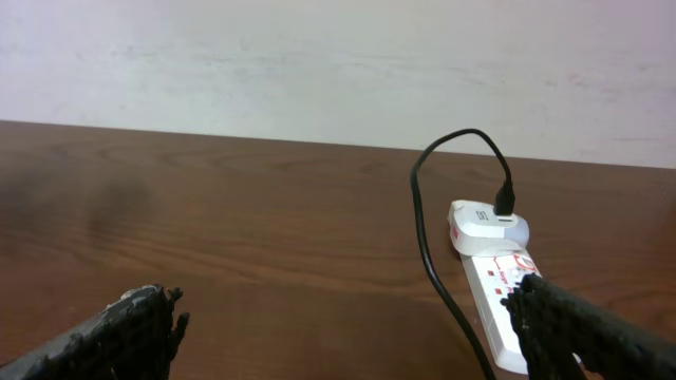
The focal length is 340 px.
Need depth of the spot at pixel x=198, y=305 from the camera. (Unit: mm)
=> 302 mm, roughly.
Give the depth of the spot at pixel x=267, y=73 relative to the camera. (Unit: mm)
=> 578 mm, roughly.
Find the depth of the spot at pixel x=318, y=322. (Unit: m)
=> 0.290 m from the camera.
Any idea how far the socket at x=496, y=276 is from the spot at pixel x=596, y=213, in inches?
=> ~9.6 in
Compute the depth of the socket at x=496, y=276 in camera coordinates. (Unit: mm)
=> Somewhere near 304 mm.
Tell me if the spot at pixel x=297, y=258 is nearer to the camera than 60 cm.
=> Yep.
